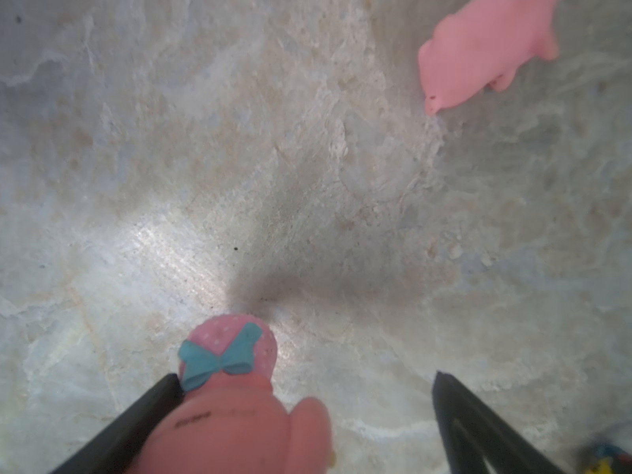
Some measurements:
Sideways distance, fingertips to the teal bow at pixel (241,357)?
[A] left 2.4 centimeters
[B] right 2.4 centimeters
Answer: A
